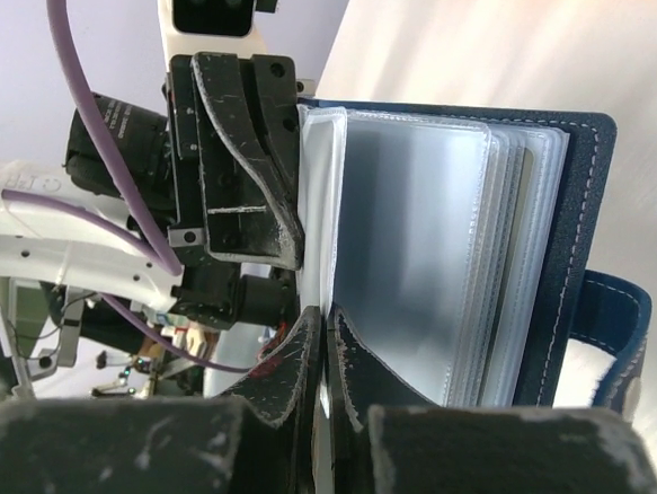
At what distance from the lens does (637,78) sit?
0.193m

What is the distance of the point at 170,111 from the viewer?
22.8cm

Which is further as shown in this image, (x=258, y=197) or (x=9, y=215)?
(x=9, y=215)

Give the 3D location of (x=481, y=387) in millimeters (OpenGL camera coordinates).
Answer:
(47, -43, -132)

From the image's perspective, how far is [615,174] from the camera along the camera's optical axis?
0.193 metres

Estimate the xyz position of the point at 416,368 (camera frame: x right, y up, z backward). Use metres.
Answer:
(0.028, -0.039, -0.140)

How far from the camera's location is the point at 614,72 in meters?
0.204

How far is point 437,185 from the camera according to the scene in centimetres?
12.3

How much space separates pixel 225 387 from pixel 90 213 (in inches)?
22.73

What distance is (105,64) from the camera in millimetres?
659

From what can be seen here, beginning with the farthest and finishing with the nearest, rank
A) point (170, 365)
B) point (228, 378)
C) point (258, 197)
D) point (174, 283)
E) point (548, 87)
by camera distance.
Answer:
point (170, 365), point (228, 378), point (174, 283), point (548, 87), point (258, 197)

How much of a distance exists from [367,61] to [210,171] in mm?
345

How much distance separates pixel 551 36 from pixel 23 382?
33.71 inches

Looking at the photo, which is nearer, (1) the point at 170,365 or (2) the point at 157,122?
(2) the point at 157,122

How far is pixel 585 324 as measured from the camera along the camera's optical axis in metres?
0.123

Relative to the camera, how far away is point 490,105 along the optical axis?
0.954 ft

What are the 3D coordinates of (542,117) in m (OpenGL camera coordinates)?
(0.057, 0.034, -0.116)

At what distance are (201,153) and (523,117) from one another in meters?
0.153

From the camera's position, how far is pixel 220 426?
0.032 metres

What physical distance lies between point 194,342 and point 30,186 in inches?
30.17

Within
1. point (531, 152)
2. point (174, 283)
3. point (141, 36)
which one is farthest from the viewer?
point (141, 36)

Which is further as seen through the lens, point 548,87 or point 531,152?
point 548,87

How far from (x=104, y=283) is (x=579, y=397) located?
0.443 m
